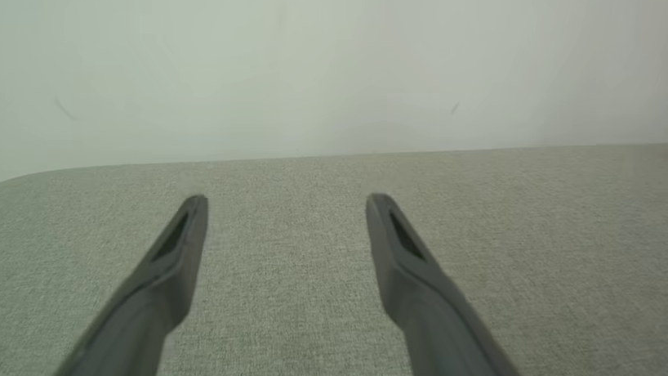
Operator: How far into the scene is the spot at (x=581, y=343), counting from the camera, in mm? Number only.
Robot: 225
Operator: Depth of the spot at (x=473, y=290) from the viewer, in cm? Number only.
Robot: 25.1
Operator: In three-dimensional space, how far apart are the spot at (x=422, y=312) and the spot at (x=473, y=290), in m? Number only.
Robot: 0.190
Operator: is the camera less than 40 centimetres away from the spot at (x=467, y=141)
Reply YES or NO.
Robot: NO
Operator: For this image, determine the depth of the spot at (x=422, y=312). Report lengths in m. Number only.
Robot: 0.076
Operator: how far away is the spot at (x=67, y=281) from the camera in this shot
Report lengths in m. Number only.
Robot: 0.236
